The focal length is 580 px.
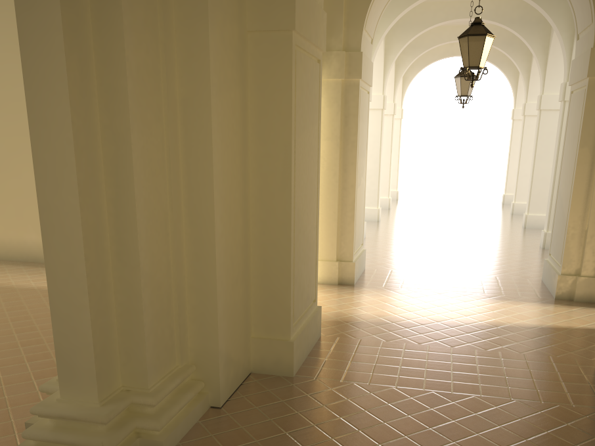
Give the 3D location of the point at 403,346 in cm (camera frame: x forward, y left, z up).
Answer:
(733, -138, -160)

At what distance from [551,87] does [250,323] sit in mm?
14859

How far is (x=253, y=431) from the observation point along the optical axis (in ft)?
16.5

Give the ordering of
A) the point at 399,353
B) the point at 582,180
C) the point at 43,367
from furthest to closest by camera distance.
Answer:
the point at 582,180 > the point at 399,353 > the point at 43,367

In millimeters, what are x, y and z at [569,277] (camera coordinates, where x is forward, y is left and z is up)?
(9674, -4635, -920)

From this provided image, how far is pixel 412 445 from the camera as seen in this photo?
4799mm

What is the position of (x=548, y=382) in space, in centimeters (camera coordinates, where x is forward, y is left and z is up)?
(619, -281, -177)

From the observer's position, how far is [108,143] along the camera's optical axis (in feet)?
15.0

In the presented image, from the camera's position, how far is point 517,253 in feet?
46.0

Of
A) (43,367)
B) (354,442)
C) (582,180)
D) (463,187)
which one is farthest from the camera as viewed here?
(463,187)

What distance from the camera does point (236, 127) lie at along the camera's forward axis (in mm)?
5744

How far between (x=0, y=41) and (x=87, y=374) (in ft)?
31.2

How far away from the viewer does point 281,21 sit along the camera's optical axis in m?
5.85

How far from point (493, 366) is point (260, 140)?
3.76 meters

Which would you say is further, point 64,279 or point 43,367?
point 43,367

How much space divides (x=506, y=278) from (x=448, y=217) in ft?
32.0

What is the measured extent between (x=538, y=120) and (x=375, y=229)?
592 cm

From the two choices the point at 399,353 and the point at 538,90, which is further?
the point at 538,90

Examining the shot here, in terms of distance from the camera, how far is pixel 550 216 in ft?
47.9

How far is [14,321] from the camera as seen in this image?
27.0 feet

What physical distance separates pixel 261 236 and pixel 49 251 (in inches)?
92.3

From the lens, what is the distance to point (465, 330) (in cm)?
800

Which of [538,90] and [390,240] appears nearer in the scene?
[390,240]
